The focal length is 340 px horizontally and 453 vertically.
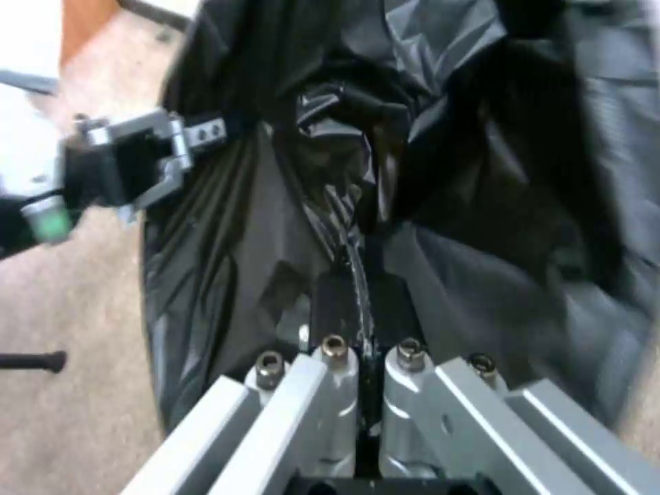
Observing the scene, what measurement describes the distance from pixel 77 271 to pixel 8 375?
204mm

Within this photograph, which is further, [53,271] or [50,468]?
[53,271]

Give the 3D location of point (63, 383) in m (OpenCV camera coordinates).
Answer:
(-0.549, 0.207, 0.676)

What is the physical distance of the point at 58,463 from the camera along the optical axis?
60.6 centimetres

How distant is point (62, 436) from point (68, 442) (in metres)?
0.020

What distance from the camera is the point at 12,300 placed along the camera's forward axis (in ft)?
2.676

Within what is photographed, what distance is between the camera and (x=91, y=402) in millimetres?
640

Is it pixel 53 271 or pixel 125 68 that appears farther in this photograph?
pixel 125 68

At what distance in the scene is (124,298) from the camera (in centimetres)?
72.6

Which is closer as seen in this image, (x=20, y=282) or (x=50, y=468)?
(x=50, y=468)

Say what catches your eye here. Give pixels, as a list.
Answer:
- film (351, 261)

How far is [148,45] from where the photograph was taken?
3.759 feet

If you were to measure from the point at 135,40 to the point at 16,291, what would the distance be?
2.422ft

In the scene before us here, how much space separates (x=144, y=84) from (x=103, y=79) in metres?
0.201

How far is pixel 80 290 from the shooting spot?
773 mm

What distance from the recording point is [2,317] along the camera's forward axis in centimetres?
80.0

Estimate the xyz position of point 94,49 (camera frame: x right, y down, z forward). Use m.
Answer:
(-0.882, -0.564, 1.226)

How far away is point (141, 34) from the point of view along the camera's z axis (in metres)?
1.183
